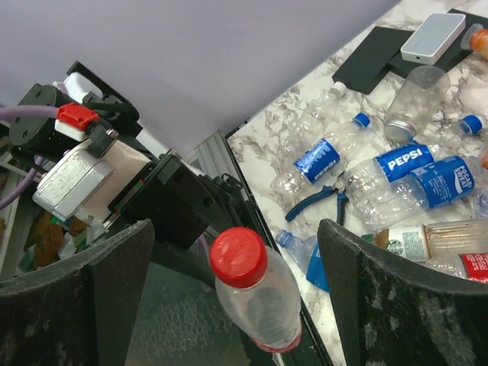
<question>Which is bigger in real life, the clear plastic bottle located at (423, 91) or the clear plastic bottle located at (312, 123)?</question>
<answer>clear plastic bottle located at (312, 123)</answer>
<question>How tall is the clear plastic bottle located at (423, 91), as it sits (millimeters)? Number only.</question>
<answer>65</answer>
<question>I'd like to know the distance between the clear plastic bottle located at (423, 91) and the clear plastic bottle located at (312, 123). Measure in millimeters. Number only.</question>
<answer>232</answer>
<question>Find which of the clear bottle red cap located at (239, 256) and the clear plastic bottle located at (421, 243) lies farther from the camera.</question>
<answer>clear plastic bottle</answer>
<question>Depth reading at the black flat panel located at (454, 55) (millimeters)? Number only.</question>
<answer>551</answer>
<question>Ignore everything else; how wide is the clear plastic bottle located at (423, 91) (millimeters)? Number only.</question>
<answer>72</answer>
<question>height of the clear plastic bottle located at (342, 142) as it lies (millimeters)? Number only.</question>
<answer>58</answer>
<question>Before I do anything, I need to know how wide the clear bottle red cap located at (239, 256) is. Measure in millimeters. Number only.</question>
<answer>31</answer>
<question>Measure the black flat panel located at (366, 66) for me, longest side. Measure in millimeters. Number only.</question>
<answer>163</answer>
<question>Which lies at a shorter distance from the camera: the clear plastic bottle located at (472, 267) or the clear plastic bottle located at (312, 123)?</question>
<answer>clear plastic bottle located at (472, 267)</answer>
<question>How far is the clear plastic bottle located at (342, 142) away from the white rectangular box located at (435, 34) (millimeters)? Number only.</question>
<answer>264</answer>
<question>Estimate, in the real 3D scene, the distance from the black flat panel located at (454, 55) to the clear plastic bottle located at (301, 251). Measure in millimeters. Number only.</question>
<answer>463</answer>
